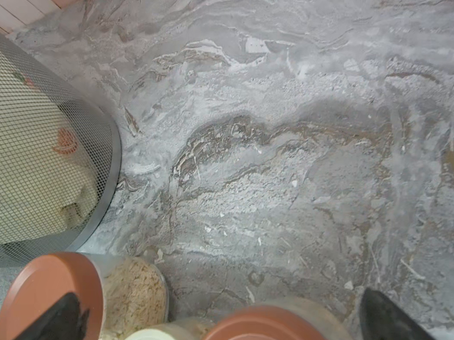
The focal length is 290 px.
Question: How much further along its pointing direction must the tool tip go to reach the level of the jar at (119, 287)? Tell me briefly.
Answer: About 102 millimeters, forward only.

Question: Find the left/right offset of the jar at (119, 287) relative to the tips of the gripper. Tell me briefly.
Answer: Just about 89 millimeters left.

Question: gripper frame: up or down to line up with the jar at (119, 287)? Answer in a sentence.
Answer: It's down.

